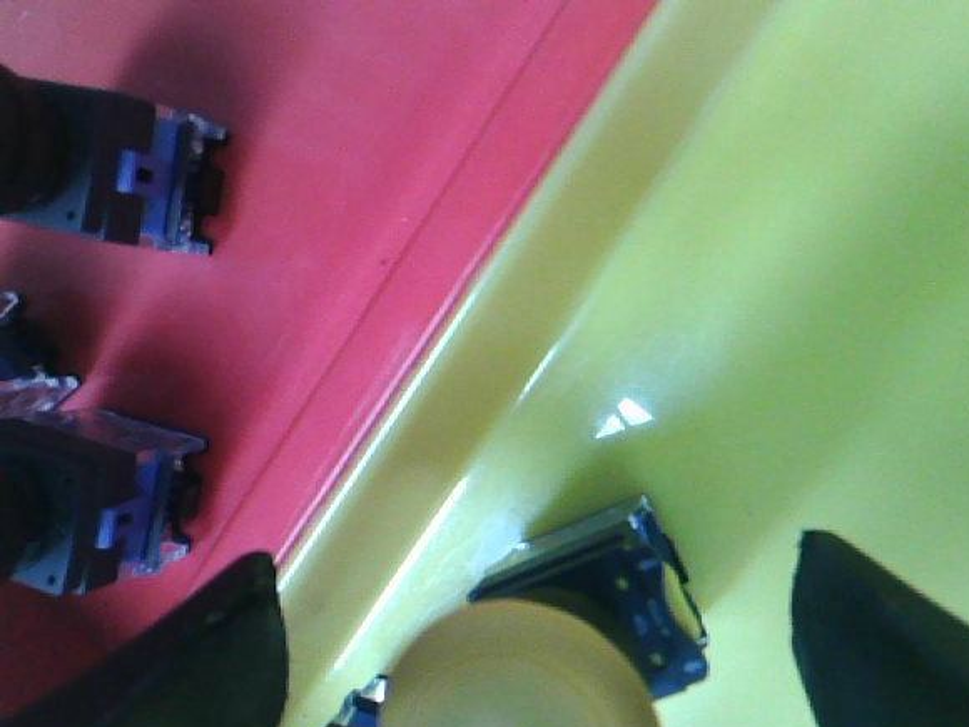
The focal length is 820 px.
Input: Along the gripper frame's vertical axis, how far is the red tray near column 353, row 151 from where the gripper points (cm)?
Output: 5.5cm up
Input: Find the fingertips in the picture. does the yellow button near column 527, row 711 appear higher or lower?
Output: Lower
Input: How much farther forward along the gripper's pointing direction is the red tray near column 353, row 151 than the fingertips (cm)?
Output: Roughly 8.9cm
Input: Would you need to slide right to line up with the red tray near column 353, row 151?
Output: No
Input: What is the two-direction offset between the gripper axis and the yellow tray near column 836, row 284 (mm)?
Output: 58mm right, 33mm up
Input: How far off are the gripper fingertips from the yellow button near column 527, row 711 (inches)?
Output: Roughly 0.9in
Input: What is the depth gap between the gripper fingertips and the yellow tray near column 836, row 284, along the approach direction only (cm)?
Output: Roughly 5.7cm
